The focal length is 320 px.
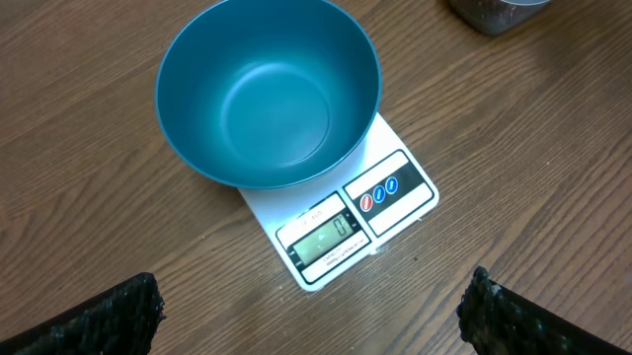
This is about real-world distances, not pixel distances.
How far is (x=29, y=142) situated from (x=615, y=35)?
25.91 inches

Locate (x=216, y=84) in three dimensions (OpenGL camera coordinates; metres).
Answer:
(-0.093, 0.087, -0.296)

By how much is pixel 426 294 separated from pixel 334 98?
0.197 m

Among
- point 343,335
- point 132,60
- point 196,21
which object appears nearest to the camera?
point 196,21

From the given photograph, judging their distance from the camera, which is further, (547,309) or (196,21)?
(547,309)

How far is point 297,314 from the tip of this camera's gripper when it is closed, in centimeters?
20.8

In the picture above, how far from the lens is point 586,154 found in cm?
31.9

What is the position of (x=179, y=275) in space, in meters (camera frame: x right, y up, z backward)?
(-0.129, -0.091, -0.297)

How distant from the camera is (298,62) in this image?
0.309 m

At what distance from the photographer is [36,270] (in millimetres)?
302

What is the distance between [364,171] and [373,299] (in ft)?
0.380

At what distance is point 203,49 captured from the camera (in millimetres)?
272

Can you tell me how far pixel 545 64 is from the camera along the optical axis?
35.0cm

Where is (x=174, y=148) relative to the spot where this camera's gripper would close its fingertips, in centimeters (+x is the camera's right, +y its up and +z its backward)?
(-9.8, 5.4, -12.5)

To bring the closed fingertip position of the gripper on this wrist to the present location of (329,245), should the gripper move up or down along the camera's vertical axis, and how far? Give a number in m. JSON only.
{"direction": "down", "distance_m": 0.026}

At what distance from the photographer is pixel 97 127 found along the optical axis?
0.345 m

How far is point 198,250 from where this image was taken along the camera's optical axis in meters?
0.303

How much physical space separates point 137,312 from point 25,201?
1.136ft

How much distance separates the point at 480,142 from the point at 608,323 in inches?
7.51

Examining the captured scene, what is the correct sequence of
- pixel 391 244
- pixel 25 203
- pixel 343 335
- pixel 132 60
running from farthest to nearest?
1. pixel 132 60
2. pixel 25 203
3. pixel 391 244
4. pixel 343 335

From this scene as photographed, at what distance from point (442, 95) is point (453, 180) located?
9.6 centimetres

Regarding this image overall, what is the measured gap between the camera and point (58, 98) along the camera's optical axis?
1.176 ft

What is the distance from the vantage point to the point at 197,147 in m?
0.261

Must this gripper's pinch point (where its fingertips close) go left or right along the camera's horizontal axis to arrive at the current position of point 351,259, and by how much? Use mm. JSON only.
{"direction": "right", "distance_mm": 31}

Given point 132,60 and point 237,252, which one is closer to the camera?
point 237,252

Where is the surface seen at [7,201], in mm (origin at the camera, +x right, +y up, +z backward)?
(-316, -24, -324)

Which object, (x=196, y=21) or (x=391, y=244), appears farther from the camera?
(x=391, y=244)
